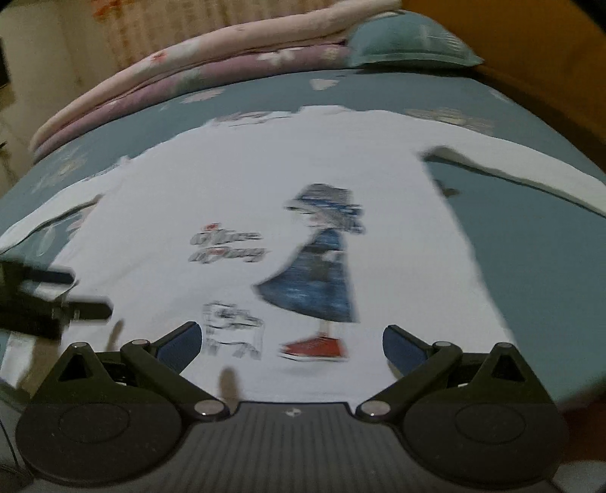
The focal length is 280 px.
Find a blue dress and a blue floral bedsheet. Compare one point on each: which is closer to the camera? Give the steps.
Blue dress: pixel (321, 261), depth ≈ 20.3 cm
Blue floral bedsheet: pixel (530, 242), depth ≈ 17.9 cm
Compare the depths: 17.9 < 20.3
Closer to the camera: blue floral bedsheet
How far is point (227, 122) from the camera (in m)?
0.452
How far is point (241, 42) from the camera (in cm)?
70.6
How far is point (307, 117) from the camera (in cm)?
41.1
